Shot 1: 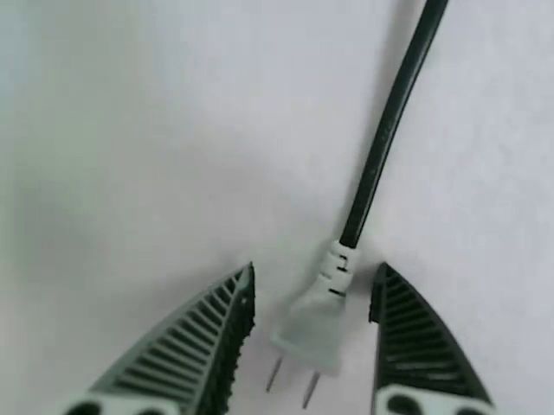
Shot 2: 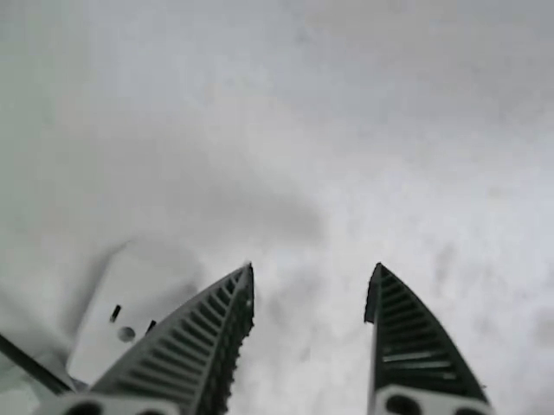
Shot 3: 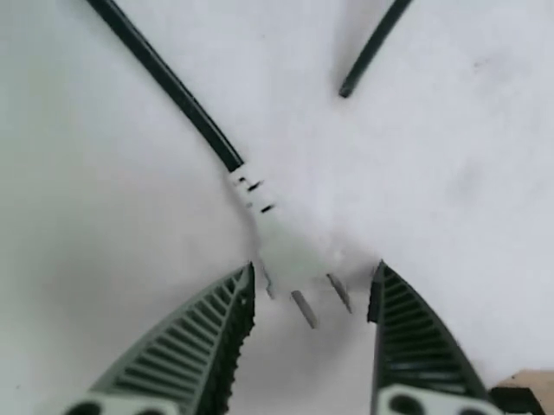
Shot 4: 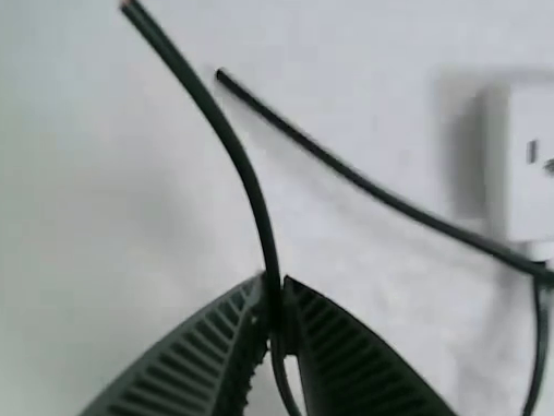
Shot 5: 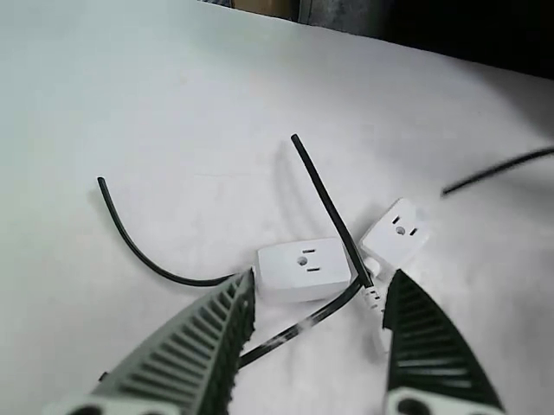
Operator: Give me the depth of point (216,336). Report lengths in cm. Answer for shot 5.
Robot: 9.8 centimeters
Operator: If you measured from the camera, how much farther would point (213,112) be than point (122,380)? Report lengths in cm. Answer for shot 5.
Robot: 19.8 centimeters
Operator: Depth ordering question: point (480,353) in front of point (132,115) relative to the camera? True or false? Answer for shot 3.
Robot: false
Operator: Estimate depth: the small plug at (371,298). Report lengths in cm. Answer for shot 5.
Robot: 19.8 centimeters
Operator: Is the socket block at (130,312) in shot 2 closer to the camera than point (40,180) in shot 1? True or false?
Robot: true
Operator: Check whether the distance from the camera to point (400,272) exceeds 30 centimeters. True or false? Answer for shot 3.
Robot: false
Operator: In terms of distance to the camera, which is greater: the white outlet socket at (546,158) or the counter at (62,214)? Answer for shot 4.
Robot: the counter
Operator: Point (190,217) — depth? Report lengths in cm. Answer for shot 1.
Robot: 14.4 centimeters
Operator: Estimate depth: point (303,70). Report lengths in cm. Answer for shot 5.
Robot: 30.9 centimeters
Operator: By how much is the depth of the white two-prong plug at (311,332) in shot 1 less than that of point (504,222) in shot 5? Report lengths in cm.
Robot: 11.3 centimeters
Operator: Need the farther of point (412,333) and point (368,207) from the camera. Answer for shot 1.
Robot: point (368,207)
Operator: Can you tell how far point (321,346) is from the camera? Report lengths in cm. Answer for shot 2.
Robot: 14.5 centimeters
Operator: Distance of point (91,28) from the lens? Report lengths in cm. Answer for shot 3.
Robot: 11.4 centimeters
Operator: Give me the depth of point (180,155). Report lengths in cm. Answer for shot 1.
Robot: 13.8 centimeters
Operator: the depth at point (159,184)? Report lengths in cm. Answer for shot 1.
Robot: 14.3 centimeters
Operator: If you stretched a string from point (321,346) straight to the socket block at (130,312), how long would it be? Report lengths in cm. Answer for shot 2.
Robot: 6.8 centimeters
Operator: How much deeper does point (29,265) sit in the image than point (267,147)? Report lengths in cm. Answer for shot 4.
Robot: 2.5 centimeters
